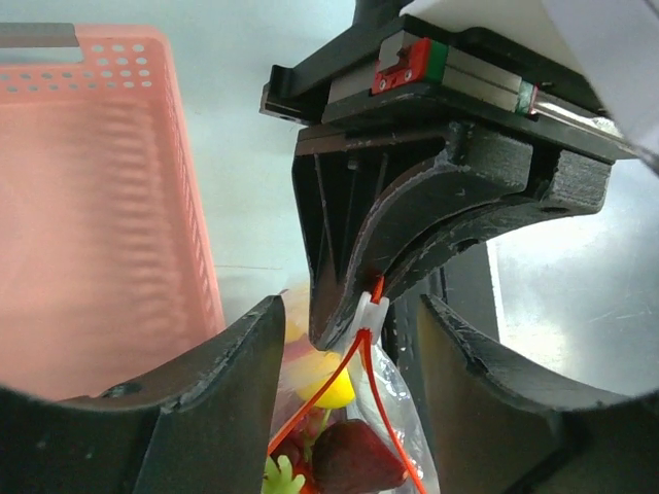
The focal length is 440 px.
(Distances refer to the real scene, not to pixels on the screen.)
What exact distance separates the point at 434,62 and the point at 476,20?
0.036 feet

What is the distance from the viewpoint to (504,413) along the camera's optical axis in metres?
0.061

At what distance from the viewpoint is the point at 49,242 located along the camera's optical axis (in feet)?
1.235

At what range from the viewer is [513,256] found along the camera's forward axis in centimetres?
49.3

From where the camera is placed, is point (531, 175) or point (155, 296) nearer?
point (531, 175)

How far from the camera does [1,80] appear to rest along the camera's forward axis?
14.89 inches

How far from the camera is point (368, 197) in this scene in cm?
14.5

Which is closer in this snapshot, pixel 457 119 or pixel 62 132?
pixel 457 119

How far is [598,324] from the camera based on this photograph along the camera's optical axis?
50.2cm

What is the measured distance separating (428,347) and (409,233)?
0.106 ft

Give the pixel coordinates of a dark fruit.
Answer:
(356, 458)

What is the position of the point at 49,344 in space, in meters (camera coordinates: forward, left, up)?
(0.360, 0.221, -0.077)

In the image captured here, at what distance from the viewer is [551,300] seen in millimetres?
492

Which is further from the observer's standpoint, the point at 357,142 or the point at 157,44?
the point at 157,44

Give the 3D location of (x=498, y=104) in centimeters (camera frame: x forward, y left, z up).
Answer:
(8.9, -3.5, 2.9)

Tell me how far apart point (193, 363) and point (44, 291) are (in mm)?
344

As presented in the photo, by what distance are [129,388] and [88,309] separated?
13.41 inches

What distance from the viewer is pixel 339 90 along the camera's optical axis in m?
0.118
